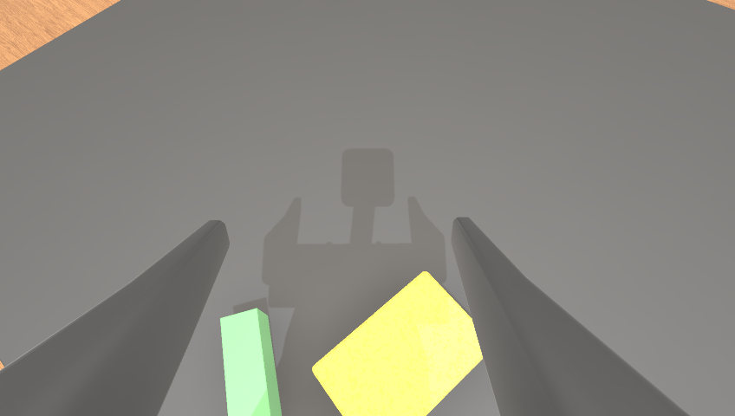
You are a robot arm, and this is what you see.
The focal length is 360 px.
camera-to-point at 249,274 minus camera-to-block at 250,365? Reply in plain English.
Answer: Just about 6.0 cm.
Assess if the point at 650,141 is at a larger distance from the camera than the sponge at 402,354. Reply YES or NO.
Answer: YES.
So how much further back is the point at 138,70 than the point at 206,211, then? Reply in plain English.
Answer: 9.0 cm farther.
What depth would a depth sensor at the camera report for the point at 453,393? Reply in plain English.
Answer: Depth: 25.9 cm.
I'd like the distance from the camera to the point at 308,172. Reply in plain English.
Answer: Around 35.1 cm.
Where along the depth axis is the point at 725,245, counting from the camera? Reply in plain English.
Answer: Its depth is about 30.2 cm.
